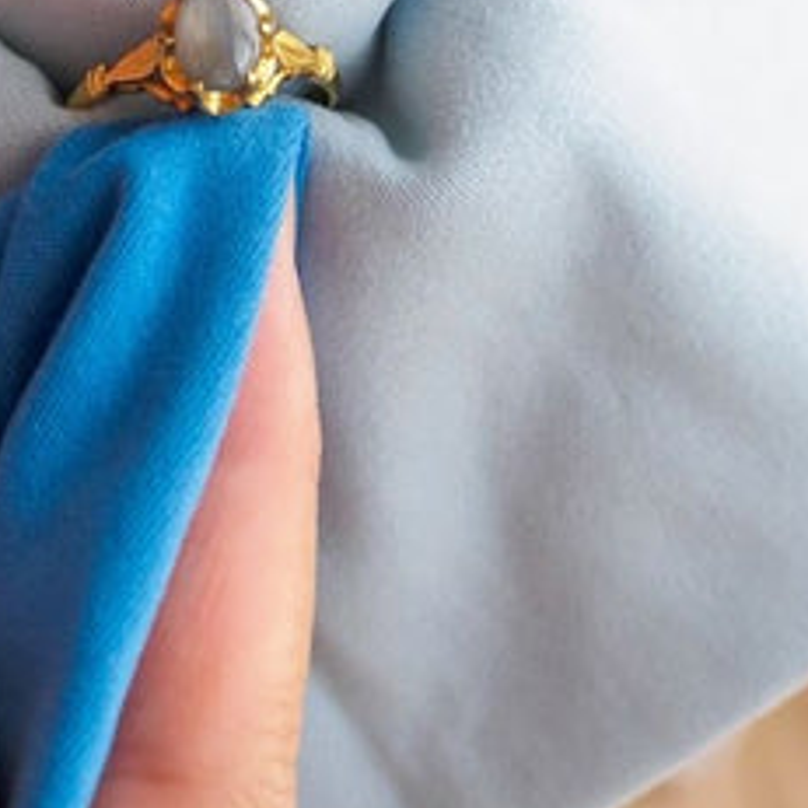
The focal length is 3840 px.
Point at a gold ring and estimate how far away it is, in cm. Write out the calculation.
Pixel: (211, 54)
Edge pixels: (85, 71), (327, 50)
Size in the image = √((327 − 85)² + (71 − 50)²) = 243 px
Physical size ≈ 1.9 cm
Depth = focal length × physical size ÷ size in the image = 3840 × 1.9 ÷ 243 = 30.0 cm
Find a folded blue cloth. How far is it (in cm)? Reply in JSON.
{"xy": [71, 477], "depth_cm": 28.6}
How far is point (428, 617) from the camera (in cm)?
31.9
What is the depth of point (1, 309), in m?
0.295
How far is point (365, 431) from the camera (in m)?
0.309
